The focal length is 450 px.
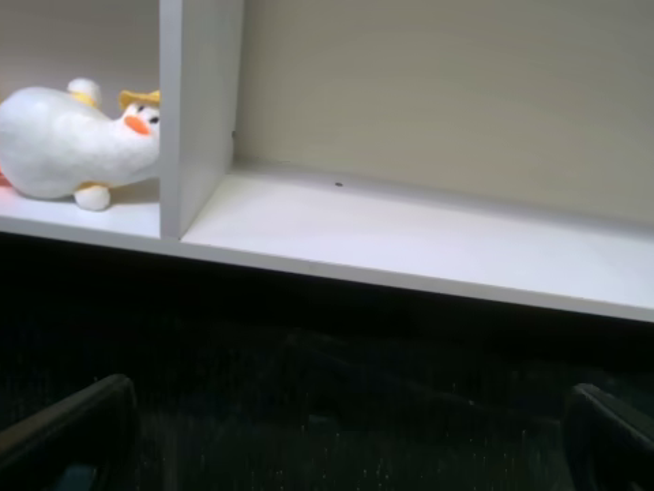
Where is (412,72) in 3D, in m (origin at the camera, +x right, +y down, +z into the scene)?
(0.086, -0.174, 0.448)

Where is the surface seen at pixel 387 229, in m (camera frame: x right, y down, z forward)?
(0.053, -0.013, 0.386)

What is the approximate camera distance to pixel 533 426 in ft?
1.05

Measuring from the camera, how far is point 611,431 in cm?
7.8

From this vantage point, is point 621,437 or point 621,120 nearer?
point 621,437

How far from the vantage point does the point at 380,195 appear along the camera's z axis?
0.46 metres

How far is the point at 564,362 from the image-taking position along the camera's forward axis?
39.1 centimetres

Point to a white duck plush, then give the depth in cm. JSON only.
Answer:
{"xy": [72, 137], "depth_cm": 31.4}

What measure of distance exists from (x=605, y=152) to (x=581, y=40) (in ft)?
0.41

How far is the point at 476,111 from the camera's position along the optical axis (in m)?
0.46

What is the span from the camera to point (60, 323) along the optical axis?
35.0 centimetres

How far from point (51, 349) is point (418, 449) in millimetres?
266

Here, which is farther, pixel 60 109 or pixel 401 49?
pixel 401 49

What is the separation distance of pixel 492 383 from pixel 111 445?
328 millimetres

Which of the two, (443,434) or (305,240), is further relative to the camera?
(305,240)

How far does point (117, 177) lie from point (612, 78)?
1.560ft

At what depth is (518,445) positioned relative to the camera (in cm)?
30.3

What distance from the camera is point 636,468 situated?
0.07 m
